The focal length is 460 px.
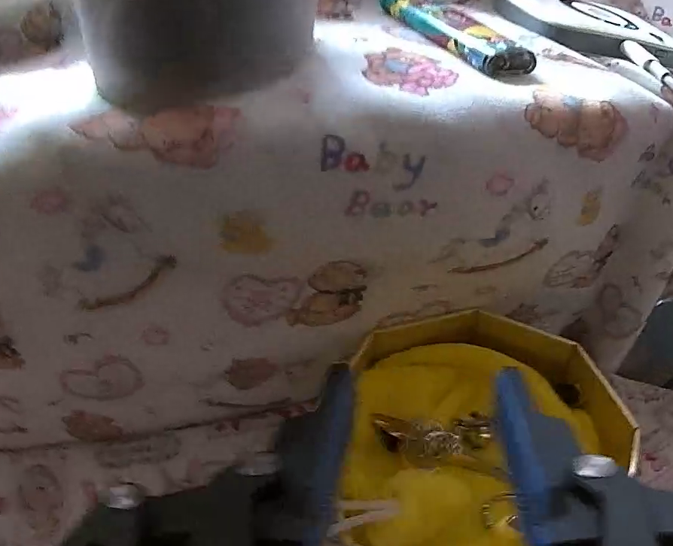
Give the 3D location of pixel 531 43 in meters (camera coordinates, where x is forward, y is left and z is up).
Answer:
(0.148, -0.071, 0.087)

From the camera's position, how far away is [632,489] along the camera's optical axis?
0.060 m

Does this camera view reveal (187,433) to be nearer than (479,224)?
No

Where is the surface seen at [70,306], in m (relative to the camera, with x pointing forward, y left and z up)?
(0.132, 0.087, -0.011)

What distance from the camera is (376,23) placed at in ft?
0.544

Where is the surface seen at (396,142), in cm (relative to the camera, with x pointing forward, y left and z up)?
(12.0, -1.5, 3.5)

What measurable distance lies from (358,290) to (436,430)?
0.064 meters

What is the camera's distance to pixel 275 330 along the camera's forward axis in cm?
16.9

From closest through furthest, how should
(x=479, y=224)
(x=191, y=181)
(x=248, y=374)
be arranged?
(x=191, y=181) < (x=479, y=224) < (x=248, y=374)

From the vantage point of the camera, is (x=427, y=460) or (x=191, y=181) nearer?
(x=191, y=181)

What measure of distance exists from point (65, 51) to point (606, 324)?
11.79 inches

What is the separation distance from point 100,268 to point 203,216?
0.124 ft

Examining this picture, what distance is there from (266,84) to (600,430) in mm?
180

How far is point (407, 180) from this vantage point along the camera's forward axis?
127mm

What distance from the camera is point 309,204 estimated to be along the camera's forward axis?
0.126 meters

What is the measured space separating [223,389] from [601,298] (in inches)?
7.79

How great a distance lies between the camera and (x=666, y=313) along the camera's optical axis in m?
0.109

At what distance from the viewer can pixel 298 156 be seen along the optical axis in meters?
0.116

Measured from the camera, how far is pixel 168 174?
111 mm

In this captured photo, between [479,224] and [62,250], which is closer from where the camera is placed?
[62,250]

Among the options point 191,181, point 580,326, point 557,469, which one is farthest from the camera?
point 580,326

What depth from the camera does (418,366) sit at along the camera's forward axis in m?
0.191

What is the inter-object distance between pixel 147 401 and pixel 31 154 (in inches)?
4.43
